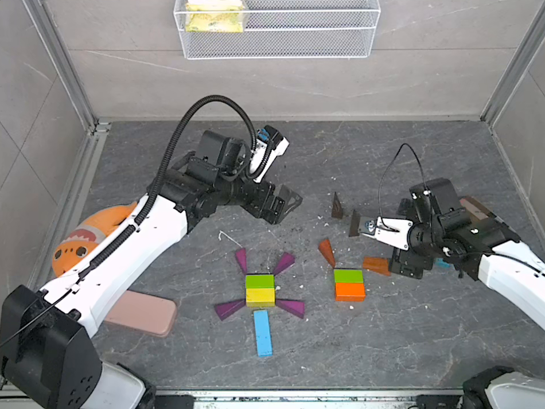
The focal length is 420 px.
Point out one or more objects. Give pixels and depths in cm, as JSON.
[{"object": "orange block", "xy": [353, 292], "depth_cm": 87.7}, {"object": "purple wedge", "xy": [287, 260], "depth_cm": 93.2}, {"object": "purple wedge", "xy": [224, 309], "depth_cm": 86.0}, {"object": "purple wedge", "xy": [296, 308], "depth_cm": 85.9}, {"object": "yellow block", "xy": [254, 298], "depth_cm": 86.4}]
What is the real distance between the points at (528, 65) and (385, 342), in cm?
79.7
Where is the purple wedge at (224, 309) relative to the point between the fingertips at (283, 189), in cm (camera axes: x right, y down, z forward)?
-11.9, 25.2, 6.8
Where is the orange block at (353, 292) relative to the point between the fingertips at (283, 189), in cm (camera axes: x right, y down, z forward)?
15.0, 22.3, 8.5
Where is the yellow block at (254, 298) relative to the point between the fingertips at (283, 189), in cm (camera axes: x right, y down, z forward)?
-5.7, 23.0, 7.3
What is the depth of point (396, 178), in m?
1.10
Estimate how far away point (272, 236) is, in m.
0.99
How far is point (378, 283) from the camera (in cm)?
91.9
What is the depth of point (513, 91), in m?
1.16
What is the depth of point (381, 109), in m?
1.25
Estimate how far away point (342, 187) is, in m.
1.08
